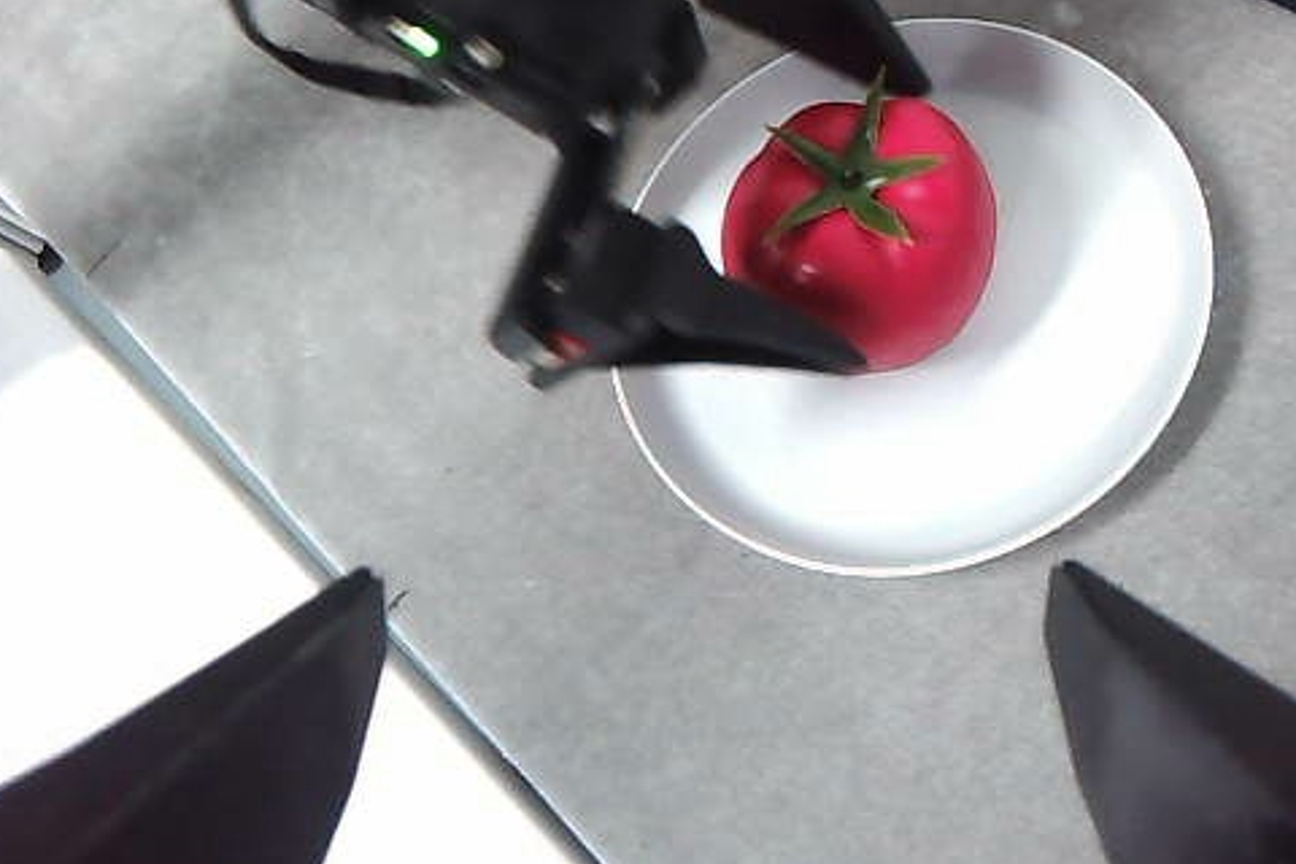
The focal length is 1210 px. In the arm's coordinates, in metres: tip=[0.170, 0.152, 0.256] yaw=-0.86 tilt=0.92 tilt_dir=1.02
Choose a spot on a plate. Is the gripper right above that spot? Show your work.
Plate: pixel (1070, 400)
Where the gripper would land: (1040, 827)
Error right in the picture ≈ 0.024 m
Error up in the picture ≈ 0.112 m
Picture right, in the arm's axes = (cos(yaw), sin(yaw)) = (cos(-0.86), sin(-0.86)) = (0.652, -0.758)
Picture up, in the arm's axes = (-sin(yaw), cos(yaw)) = (0.758, 0.652)
Move = error right * picture right + error up * picture up = 0.024 * (0.652, -0.758) + 0.112 * (0.758, 0.652) = (0.101, 0.055) m
New position = tip + move = (0.170, 0.152) + (0.101, 0.055) = (0.271, 0.207) m
Length of the move = sqrt(0.101^2 + 0.055^2) = 0.115 m
Lined up (within 0.02 m)? 0.115 >= 0.02, so no
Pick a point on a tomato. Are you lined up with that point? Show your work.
Tomato: pixel (859, 238)
Where the gripper would land: (1040, 827)
Error right in the picture ≈ -0.021 m
Error up in the picture ≈ 0.138 m
Picture right, in the arm's axes = (cos(yaw), sin(yaw)) = (cos(-0.86), sin(-0.86)) = (0.652, -0.758)
Picture up, in the arm's axes = (-sin(yaw), cos(yaw)) = (0.758, 0.652)
Move = error right * picture right + error up * picture up = -0.021 * (0.652, -0.758) + 0.138 * (0.758, 0.652) = (0.091, 0.106) m
New position = tip + move = (0.170, 0.152) + (0.091, 0.106) = (0.261, 0.258) m
Length of the move = sqrt(0.091^2 + 0.106^2) = 0.140 m
Lined up (within 0.02 m)? 0.140 >= 0.02, so no
